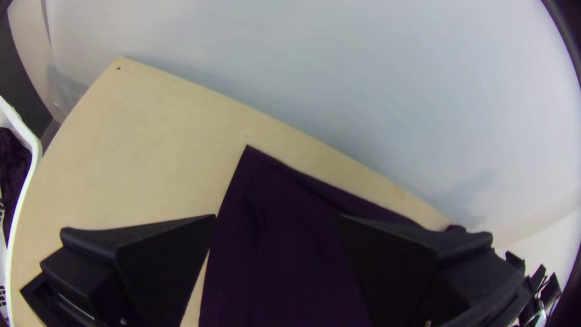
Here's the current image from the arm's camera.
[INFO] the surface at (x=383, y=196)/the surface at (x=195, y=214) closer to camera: the surface at (x=195, y=214)
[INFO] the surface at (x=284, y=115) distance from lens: 34.3 centimeters
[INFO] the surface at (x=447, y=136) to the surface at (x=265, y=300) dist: 39.5 centimeters
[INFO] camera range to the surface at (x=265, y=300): 21.0 centimeters
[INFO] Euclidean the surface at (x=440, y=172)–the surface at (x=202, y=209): 48.2 centimeters
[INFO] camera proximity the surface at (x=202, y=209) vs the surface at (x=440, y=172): the surface at (x=202, y=209)
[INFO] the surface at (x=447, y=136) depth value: 28.3 centimeters
